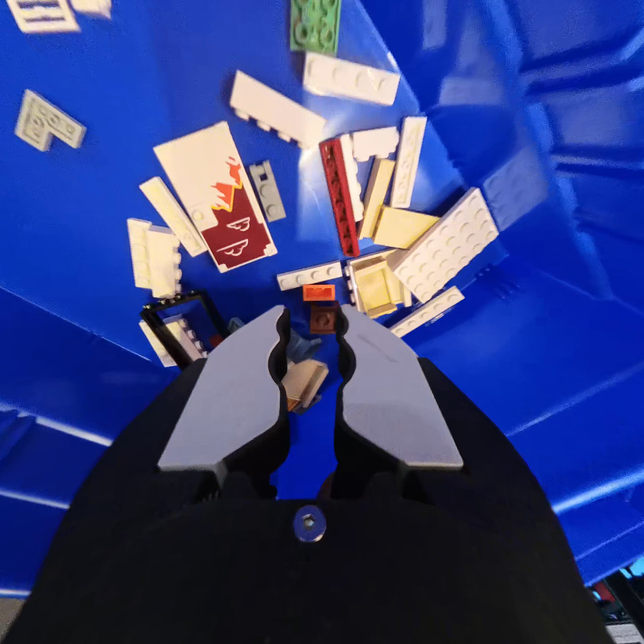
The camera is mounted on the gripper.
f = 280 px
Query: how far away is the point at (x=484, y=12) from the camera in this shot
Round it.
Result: Approx. 7 centimetres.
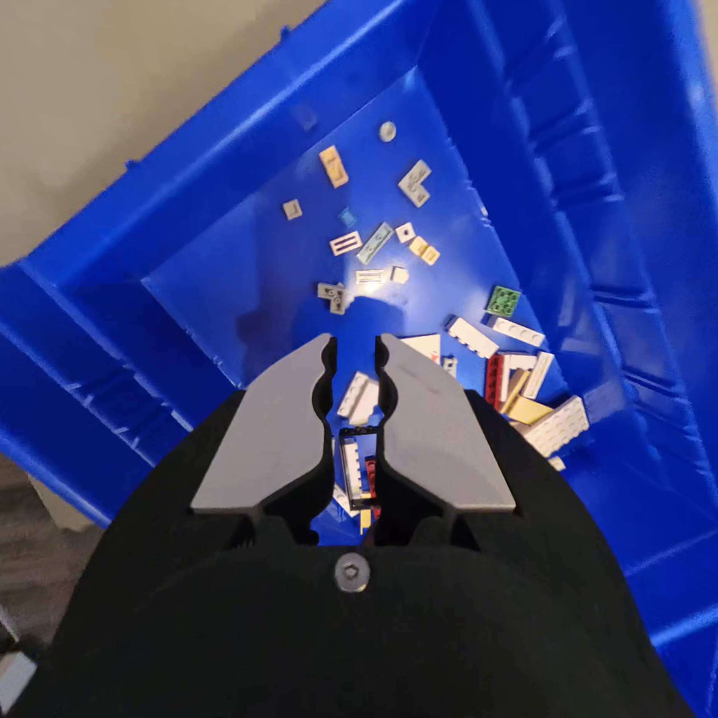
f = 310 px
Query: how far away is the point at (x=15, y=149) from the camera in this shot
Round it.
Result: Approx. 15 centimetres.
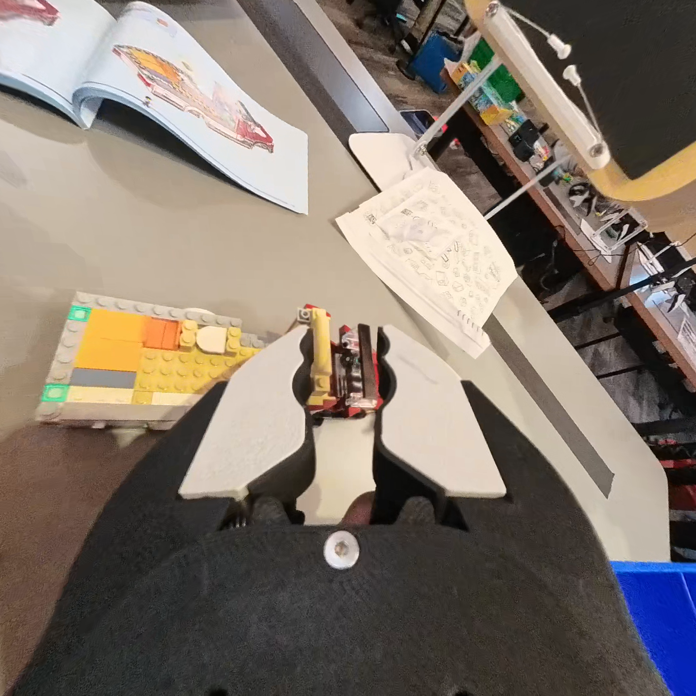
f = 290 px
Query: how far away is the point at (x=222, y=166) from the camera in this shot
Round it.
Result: Approx. 24 centimetres.
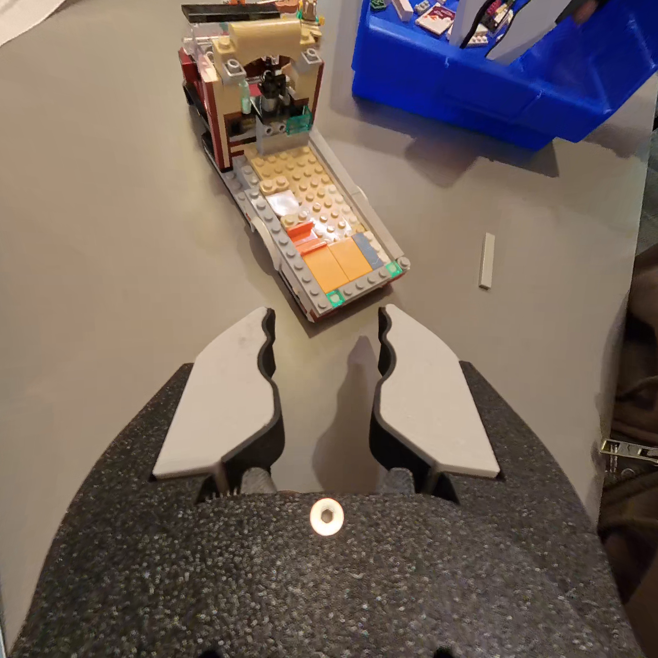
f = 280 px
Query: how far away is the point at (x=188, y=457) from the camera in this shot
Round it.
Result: Approx. 6 centimetres.
